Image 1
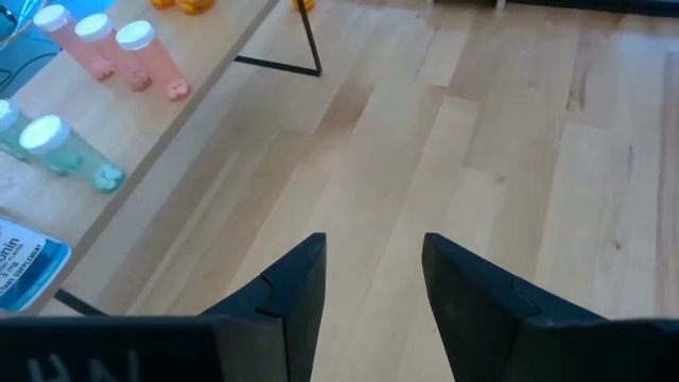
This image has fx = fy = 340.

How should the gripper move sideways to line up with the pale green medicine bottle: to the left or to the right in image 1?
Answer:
left
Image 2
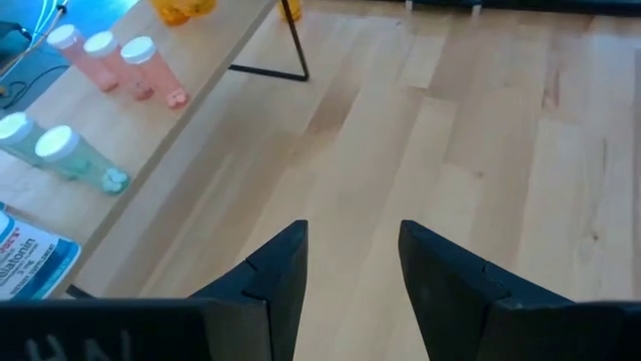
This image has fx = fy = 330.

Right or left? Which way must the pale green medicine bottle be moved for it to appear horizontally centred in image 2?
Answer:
right
